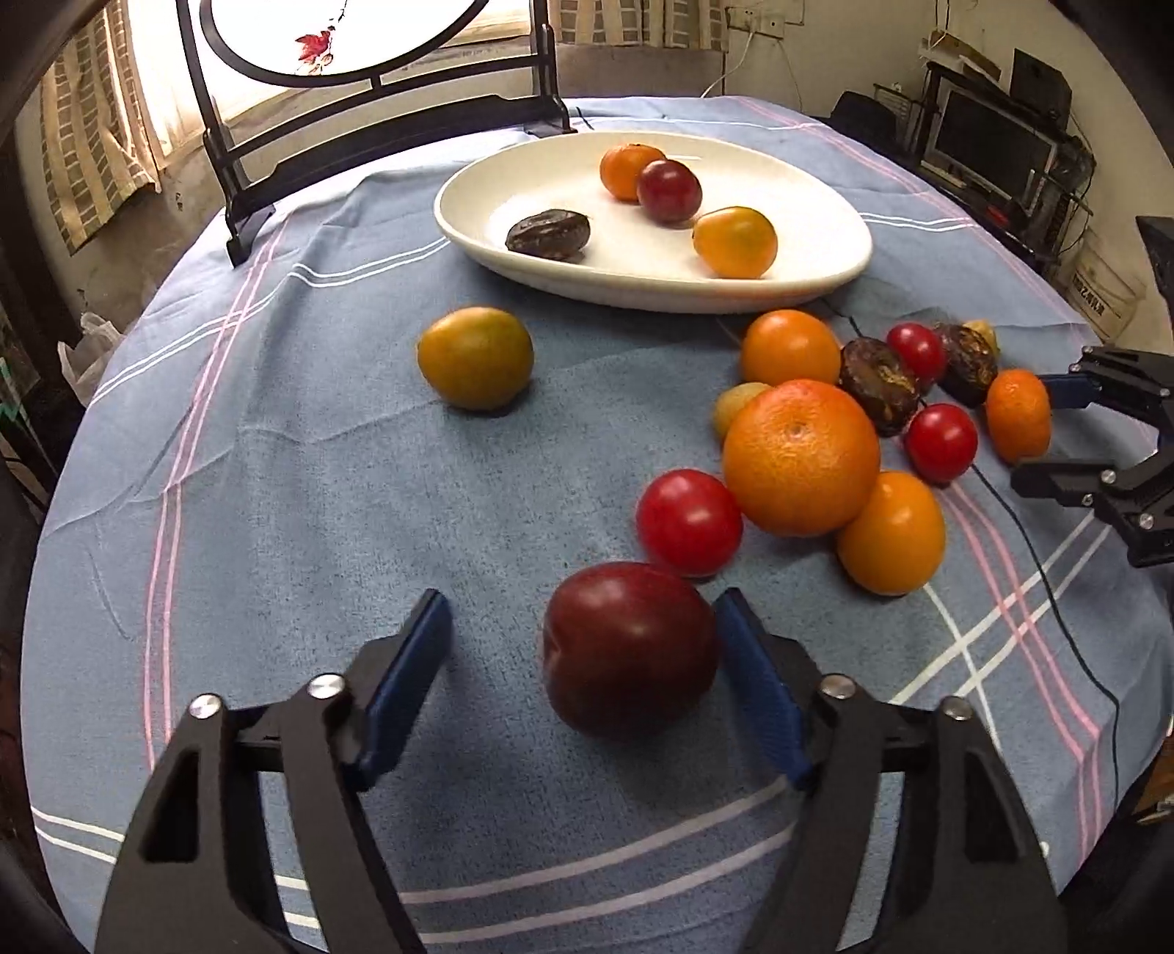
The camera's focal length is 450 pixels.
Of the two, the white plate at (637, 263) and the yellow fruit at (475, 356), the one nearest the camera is the yellow fruit.
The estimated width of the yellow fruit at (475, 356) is 4 cm.
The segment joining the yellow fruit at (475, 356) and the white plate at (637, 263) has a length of 11 cm.
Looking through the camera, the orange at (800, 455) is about 10 cm away.
